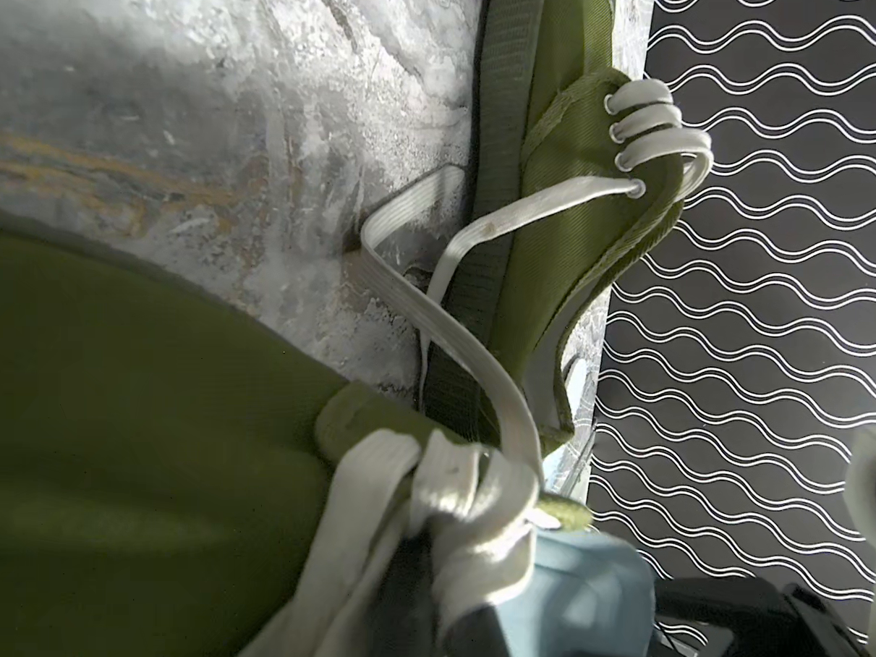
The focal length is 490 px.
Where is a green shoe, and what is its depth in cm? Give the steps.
Position in the image: (581, 134)
Edges: (479, 148), (689, 193)
Apparent size = sqrt((689 - 479)**2 + (193 - 148)**2) = 215 px
Real size ~ 9.2 cm
Distance from the camera = focal length * real size / apparent size = 490 * 9.2 / 215 = 21.0 cm
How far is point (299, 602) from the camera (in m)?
0.08
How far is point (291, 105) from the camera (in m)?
0.14
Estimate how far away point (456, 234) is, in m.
0.24
